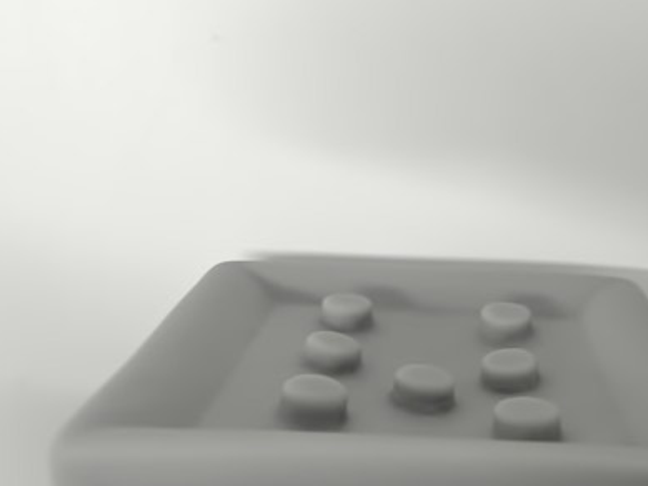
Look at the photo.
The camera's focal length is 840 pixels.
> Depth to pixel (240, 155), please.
Pixel (240, 155) appears at a camera distance of 11.4 cm.
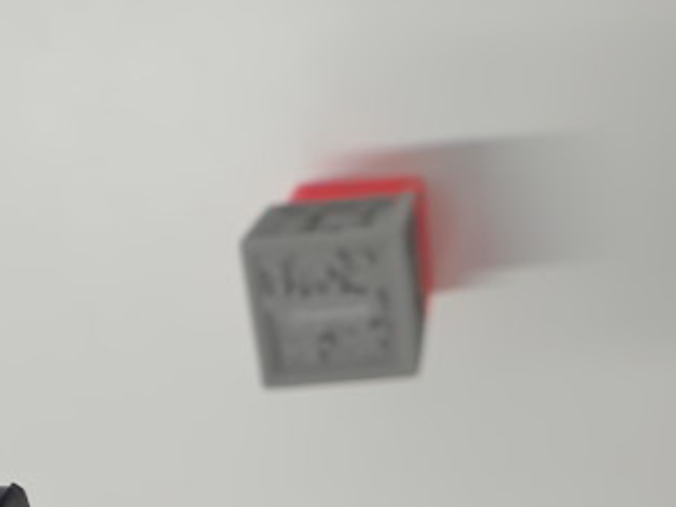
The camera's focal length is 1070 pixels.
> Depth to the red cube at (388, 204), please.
The red cube at (388, 204) appears at a camera distance of 40.0 cm.
